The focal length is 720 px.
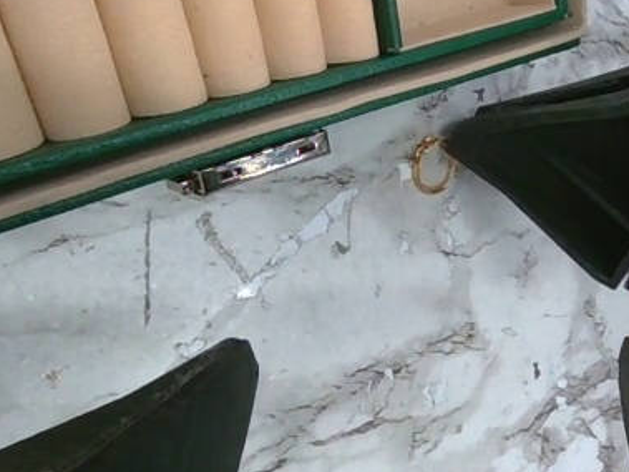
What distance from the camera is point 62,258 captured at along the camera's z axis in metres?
0.201

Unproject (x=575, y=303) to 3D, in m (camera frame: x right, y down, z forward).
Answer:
(0.128, 0.033, 0.338)

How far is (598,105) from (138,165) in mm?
142

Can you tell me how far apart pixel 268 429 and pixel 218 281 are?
2.21 inches

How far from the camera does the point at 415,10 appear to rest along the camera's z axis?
19.8 cm

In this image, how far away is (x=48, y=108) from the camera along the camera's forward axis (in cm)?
14.0

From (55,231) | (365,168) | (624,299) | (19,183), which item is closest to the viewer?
(19,183)

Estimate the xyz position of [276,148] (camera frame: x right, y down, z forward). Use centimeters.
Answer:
(-0.7, -1.9, 16.2)

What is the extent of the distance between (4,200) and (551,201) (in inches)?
6.73

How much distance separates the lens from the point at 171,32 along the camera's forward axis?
148mm

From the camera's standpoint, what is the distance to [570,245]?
23.7cm

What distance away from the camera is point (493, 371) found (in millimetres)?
311

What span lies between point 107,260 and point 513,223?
0.168 meters

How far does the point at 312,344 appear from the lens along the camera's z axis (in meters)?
0.252

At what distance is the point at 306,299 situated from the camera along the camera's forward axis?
0.246m

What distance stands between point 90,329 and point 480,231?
152 millimetres

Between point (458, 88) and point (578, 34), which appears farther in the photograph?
point (458, 88)

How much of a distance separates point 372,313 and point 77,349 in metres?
0.101

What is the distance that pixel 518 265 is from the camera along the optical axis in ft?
1.008

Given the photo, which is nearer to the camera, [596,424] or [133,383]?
[133,383]

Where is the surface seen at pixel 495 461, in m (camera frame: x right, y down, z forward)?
(0.084, 0.106, 0.324)

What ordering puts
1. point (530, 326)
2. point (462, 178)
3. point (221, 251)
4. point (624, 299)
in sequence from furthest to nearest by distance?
point (624, 299) → point (530, 326) → point (462, 178) → point (221, 251)

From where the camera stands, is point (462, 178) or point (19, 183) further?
point (462, 178)
